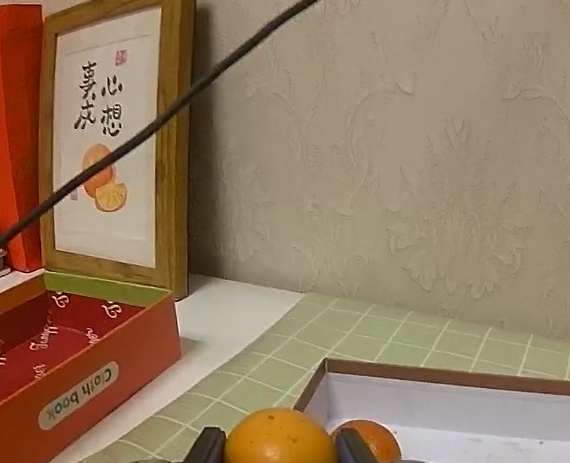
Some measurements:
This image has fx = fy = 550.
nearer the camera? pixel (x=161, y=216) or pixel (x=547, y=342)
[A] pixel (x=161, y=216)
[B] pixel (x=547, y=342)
[B]
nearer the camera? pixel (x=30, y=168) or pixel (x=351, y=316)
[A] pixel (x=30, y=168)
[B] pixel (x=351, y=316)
[B]
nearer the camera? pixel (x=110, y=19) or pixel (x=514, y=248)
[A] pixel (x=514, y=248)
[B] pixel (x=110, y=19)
[A]
